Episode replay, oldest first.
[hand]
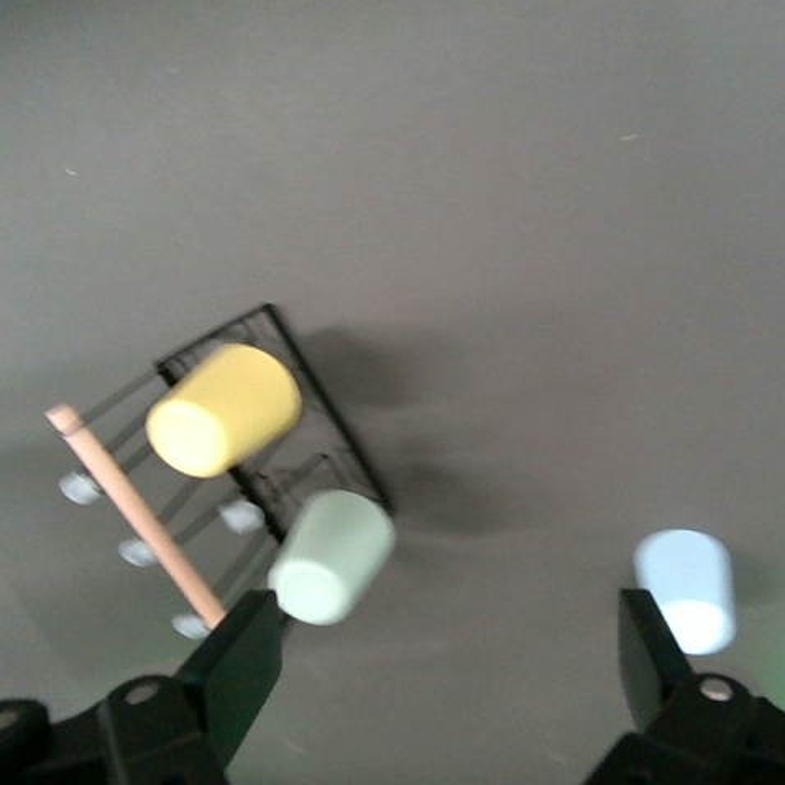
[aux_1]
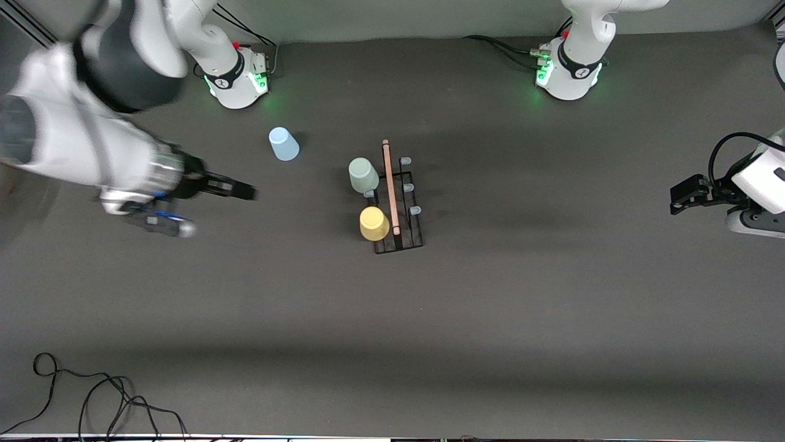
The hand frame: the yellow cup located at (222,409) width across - 7 cm
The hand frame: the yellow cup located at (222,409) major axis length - 10 cm
